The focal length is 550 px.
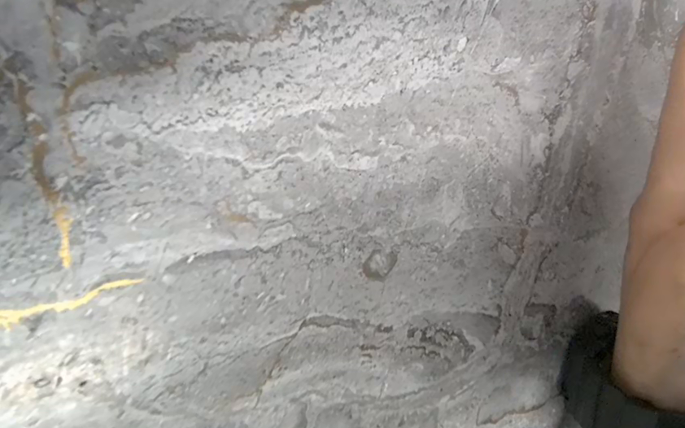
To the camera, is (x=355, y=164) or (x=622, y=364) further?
(x=622, y=364)

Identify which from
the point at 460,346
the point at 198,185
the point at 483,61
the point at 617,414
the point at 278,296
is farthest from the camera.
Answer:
the point at 617,414

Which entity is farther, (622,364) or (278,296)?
(622,364)

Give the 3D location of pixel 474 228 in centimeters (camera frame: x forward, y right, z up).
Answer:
(21.3, 5.2, -0.4)

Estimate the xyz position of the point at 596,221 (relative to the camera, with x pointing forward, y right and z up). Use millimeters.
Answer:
(259, 124, -3)

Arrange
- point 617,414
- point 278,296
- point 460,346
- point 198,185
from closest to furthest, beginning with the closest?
point 198,185 < point 278,296 < point 460,346 < point 617,414

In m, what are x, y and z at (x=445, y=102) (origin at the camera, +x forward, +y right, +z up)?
(0.188, 0.037, 0.038)

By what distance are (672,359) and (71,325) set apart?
0.241m

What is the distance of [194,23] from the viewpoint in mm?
137

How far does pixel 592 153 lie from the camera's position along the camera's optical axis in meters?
0.244

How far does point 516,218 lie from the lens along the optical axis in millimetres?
225

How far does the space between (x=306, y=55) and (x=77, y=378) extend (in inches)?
3.91

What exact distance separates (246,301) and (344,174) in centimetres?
4.6

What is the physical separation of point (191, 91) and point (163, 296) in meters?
0.052

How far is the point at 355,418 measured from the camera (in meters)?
0.204

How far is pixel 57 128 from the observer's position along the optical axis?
128mm

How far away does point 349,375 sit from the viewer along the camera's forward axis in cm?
19.6

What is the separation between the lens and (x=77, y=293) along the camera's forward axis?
5.53 inches

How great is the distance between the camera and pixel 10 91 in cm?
12.1

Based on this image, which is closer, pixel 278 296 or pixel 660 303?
pixel 278 296

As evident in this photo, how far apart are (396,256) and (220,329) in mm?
64

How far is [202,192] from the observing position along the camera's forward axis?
0.150 meters

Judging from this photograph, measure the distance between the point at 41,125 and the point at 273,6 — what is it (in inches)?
2.49
